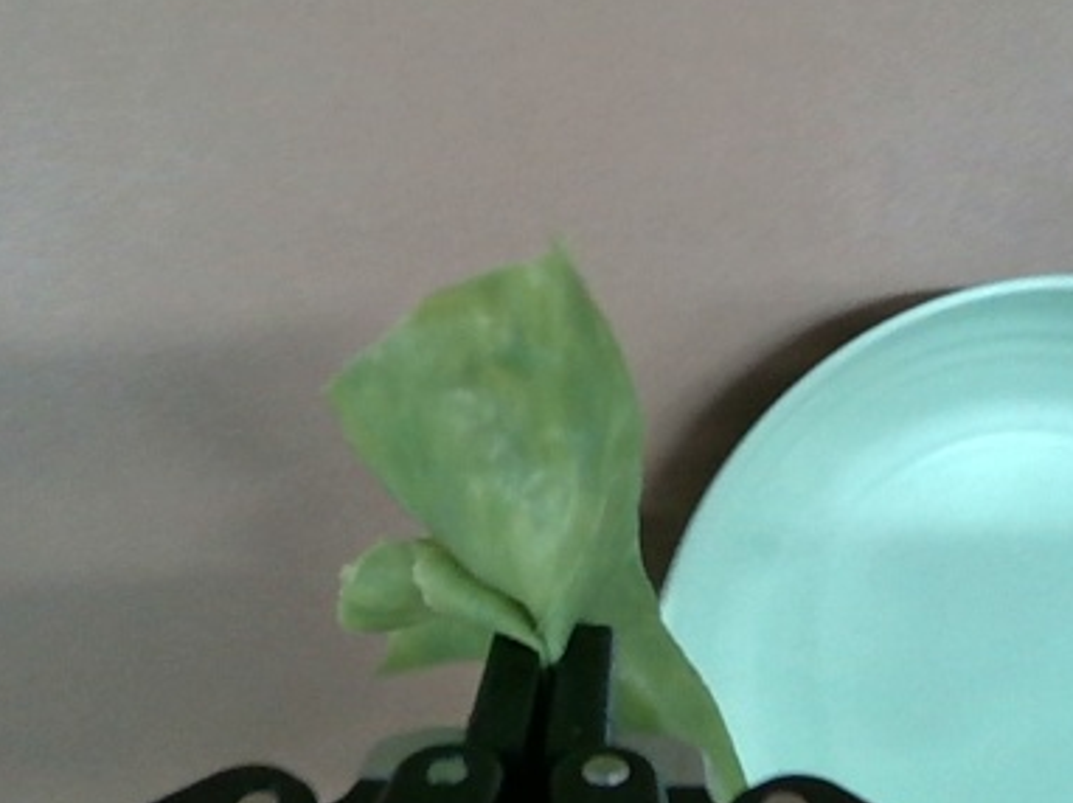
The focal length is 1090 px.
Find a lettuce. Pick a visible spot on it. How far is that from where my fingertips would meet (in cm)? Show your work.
Where the fingertips would meet: at (553, 721), depth ≈ 16.4 cm
Lettuce: at (507, 470), depth ≈ 15.6 cm
Ahead = object depth - fingertip depth = 15.6 - 16.4 = -0.8 cm
Right of the fingertips ≈ -0.6 cm
Down from the fingertips ≈ -3.9 cm
Straight-line distance = √(ahead² + right² + down²) = √((-0.8)² + (-0.6)² + (-3.9)²) = 4.0 cm
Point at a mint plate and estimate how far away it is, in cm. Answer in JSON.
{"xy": [1063, 607], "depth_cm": 27.5}
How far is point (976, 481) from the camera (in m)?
0.27
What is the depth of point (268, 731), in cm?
26.3
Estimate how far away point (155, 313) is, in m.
0.26
